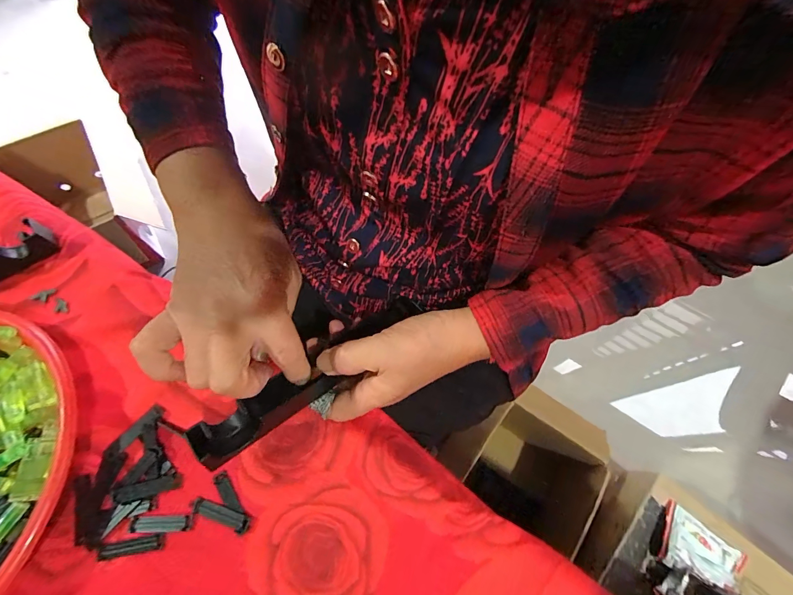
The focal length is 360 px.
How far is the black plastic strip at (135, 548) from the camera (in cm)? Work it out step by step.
Opposite edges: (97, 554), (165, 539)
Physical size ≈ 5.0 cm
Size in pixels = sqrt((165 - 97)^2 + (554 - 539)^2) = 70 px
Distance = focal length * physical size / size in pixels = 360 * 5.0 / 70 = 25.7 cm
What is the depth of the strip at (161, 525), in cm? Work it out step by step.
Opposite edges: (129, 525), (192, 523)
Physical size ≈ 4.5 cm
Size in pixels = sqrt((192 - 129)^2 + (525 - 523)^2) = 63 px
Distance = focal length * physical size / size in pixels = 360 * 4.5 / 63 = 25.7 cm
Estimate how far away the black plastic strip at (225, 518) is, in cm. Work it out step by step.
Opposite edges: (194, 502), (249, 527)
Physical size ≈ 4.4 cm
Size in pixels = sqrt((249 - 194)^2 + (527 - 502)^2) = 60 px
Distance = focal length * physical size / size in pixels = 360 * 4.4 / 60 = 26.4 cm
